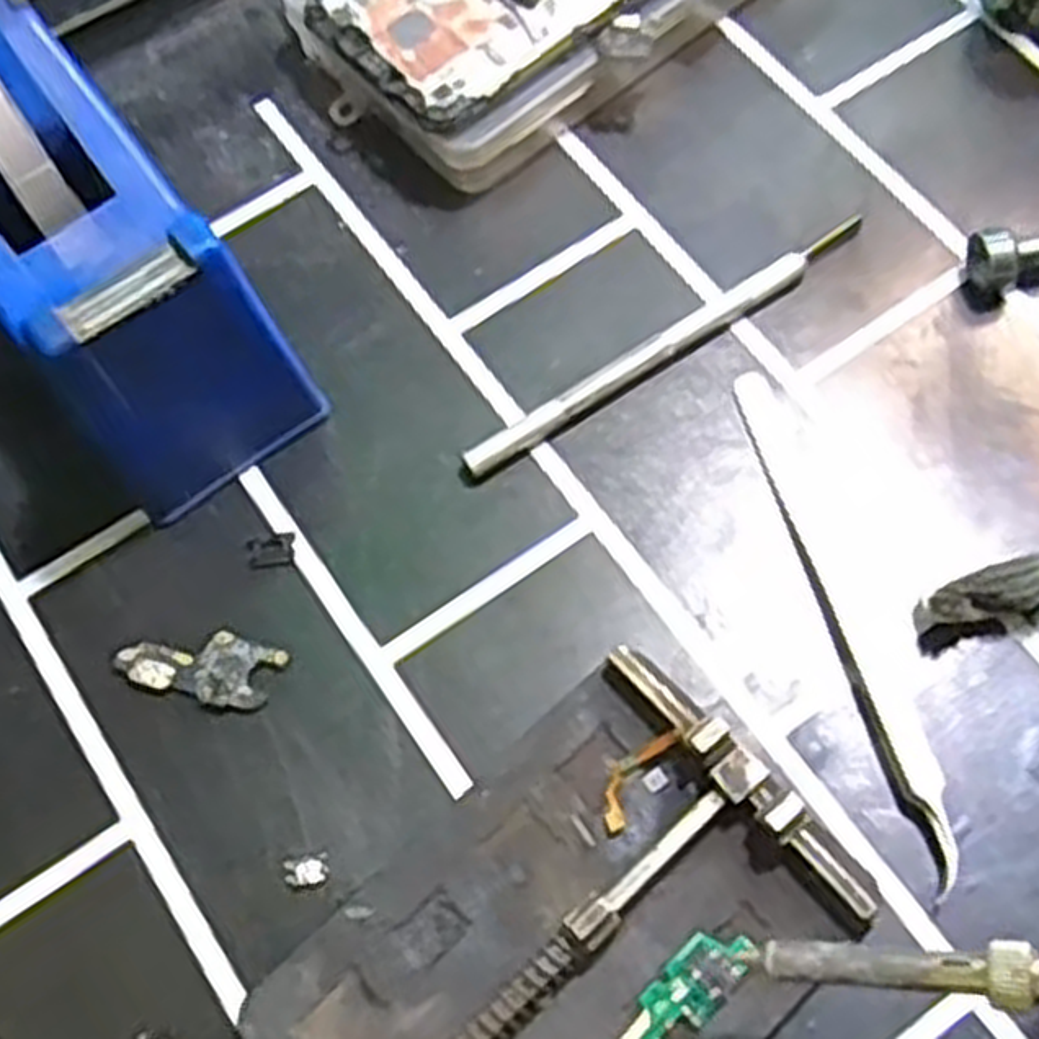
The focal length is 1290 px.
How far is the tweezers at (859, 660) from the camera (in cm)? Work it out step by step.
Opposite edges: (754, 372), (958, 877)
True size parallel to the image plane ≈ 14.2 cm
Apparent size = √((958 - 754)² + (877 - 372)²) = 545 px
Distance from the camera = focal length × true size / apparent size = 1290 × 14.2 / 545 = 33.6 cm
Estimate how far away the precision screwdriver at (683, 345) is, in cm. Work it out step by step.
Opposite edges: (465, 472), (861, 227)
True size parallel to the image plane ≈ 13.4 cm
Apparent size = √((861 - 465)² + (472 - 227)²) = 466 px
Distance from the camera = focal length × true size / apparent size = 1290 × 13.4 / 466 = 37.1 cm
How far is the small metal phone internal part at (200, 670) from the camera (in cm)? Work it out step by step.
Opposite edges: (113, 654), (267, 696)
True size parallel to the image plane ≈ 4.2 cm
Apparent size = √((267 - 113)² + (696 - 654)²) = 160 px
Distance from the camera = focal length × true size / apparent size = 1290 × 4.2 / 160 = 33.9 cm
